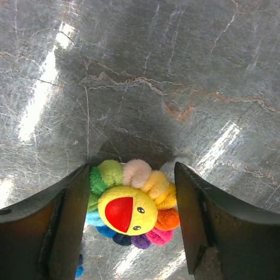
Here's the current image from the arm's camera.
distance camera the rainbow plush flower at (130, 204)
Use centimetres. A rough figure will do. 13 centimetres or so.
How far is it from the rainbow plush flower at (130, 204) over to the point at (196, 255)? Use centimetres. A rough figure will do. It comes to 5 centimetres.
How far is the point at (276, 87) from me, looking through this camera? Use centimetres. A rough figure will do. It's roughly 14 centimetres from the lens.
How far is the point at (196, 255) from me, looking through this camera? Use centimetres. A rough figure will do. I'd say 10 centimetres.
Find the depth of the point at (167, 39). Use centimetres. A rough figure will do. 12 centimetres.
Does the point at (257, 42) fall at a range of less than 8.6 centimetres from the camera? no
